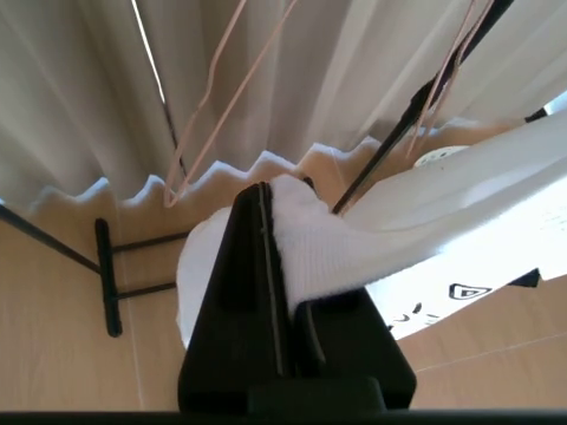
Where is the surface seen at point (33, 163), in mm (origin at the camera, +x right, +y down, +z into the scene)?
(-718, -142, 1051)

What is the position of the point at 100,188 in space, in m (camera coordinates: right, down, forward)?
(-0.666, -0.090, 1.362)

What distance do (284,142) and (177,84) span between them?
55.4 cm

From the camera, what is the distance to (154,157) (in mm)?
1154

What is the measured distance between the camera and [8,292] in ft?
3.953

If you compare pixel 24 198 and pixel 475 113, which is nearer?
pixel 24 198

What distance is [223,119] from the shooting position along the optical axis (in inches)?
43.34

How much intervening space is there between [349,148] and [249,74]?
681mm

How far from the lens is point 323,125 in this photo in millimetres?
1380

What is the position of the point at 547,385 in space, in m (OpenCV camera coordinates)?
(0.847, 0.560, 1.349)

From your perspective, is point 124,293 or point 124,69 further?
point 124,293

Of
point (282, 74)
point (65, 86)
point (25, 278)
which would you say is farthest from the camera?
point (25, 278)

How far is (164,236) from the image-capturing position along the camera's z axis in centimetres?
133.0

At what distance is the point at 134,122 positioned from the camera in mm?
987

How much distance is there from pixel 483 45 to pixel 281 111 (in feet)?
1.826

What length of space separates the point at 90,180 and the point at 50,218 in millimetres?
238

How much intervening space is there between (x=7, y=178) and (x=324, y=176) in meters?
1.067

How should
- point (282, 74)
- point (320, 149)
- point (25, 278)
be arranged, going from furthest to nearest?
1. point (320, 149)
2. point (25, 278)
3. point (282, 74)

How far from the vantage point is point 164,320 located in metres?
1.241

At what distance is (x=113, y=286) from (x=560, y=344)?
4.944ft

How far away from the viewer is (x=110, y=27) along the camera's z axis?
67.6 cm

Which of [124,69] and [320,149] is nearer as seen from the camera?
[124,69]

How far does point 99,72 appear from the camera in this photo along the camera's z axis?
0.808 meters
